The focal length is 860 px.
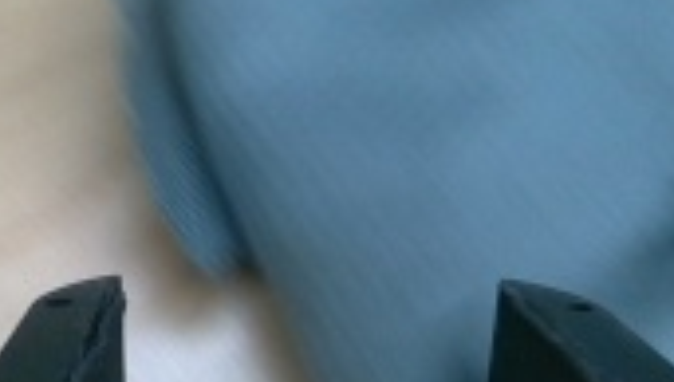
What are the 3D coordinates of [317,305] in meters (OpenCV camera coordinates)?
(-0.003, 0.015, 0.113)

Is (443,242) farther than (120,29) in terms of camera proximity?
No

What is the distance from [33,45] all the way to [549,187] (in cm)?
10.1

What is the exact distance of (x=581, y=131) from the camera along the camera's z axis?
152 mm

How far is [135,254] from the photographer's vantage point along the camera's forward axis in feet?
0.466

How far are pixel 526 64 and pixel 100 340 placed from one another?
10.0 centimetres

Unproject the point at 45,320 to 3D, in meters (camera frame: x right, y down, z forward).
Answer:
(-0.031, 0.014, 0.087)

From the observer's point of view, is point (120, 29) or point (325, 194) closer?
point (325, 194)

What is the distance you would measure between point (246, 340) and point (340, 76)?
0.046 meters

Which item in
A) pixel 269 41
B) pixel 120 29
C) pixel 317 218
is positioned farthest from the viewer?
pixel 120 29

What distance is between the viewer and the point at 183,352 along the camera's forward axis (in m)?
0.132

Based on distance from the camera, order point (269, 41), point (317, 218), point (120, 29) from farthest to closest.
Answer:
point (120, 29) > point (269, 41) > point (317, 218)

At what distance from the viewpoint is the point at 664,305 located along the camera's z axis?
13.6cm

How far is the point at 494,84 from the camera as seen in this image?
0.154 metres

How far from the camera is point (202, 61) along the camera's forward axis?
0.464 ft

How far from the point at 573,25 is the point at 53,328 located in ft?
0.395

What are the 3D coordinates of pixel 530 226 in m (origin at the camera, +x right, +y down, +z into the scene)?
(0.028, 0.006, 0.134)

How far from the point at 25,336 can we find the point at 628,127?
0.112m

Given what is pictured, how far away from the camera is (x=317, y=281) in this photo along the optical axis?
115 millimetres

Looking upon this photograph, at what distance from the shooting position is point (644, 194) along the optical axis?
14.7cm

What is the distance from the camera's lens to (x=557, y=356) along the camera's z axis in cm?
8.4

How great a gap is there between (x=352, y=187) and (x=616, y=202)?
45 mm
